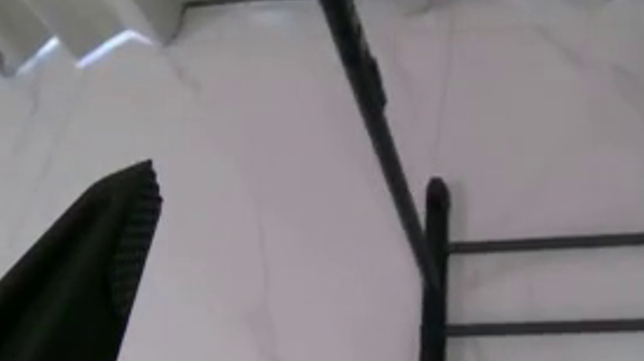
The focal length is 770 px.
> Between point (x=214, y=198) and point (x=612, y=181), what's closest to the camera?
Point (x=612, y=181)
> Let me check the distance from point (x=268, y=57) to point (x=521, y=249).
Roughly 0.67 m
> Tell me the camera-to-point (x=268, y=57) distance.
Roughly 1.56 m
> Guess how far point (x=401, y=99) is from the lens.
Roughly 1.42 m
